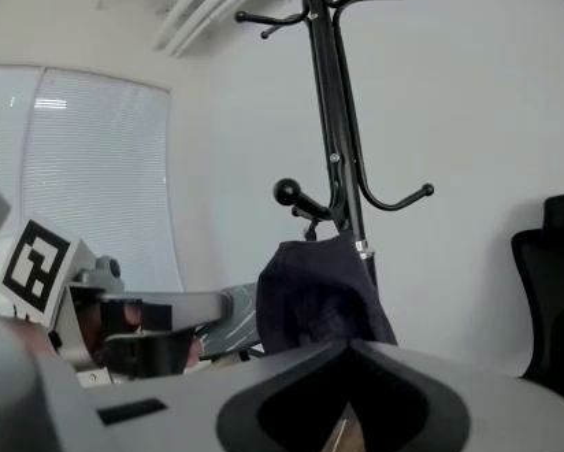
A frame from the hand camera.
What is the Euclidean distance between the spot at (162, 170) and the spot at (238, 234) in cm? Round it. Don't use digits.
eighty-four centimetres

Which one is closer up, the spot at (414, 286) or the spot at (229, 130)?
the spot at (414, 286)

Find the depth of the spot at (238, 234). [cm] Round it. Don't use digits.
one hundred forty-nine centimetres

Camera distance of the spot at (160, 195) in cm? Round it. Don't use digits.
one hundred sixty-one centimetres

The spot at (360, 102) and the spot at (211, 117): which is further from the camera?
the spot at (211, 117)

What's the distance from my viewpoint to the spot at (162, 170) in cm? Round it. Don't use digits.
one hundred sixty-three centimetres

